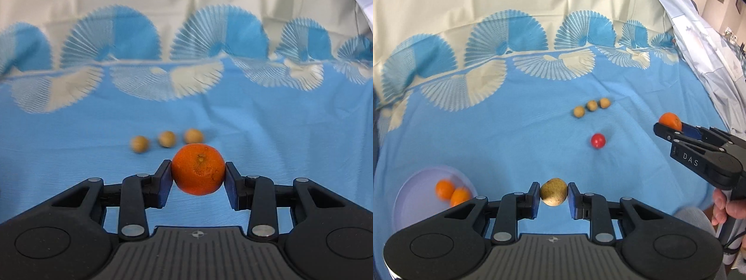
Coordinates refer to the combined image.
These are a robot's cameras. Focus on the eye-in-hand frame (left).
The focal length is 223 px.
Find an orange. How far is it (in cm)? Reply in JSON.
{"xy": [197, 168], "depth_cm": 12.3}
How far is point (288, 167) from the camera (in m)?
0.29
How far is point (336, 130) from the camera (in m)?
0.35
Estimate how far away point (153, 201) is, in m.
0.09
